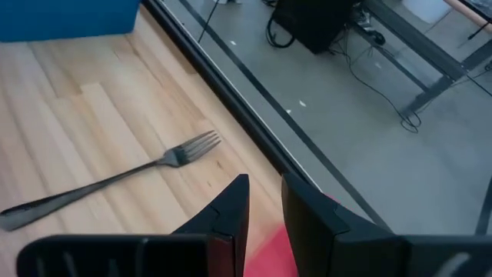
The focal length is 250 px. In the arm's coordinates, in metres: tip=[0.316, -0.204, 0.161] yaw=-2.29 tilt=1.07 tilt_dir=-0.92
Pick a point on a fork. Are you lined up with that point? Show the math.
Fork: at (19, 215)
Going straight down, the gripper lands at: (194, 265)
Error right in the image: about -0.150 m
Error up in the image: about 0.026 m
Image right, in the arm's axes = (cos(yaw), sin(yaw)) = (cos(-2.29), sin(-2.29)) = (-0.659, -0.752)
Image up, in the arm's axes = (-sin(yaw), cos(yaw)) = (0.752, -0.659)
Move = error right * image right + error up * image up = -0.150 * (-0.659, -0.752) + 0.026 * (0.752, -0.659) = (0.118, 0.096) m
Target = tip + move = (0.316, -0.204) + (0.118, 0.096) = (0.434, -0.108) m
Distance to move = sqrt(0.118^2 + 0.096^2) = 0.152 m
Lined up (within 0.02 m)? 0.152 >= 0.02, so no
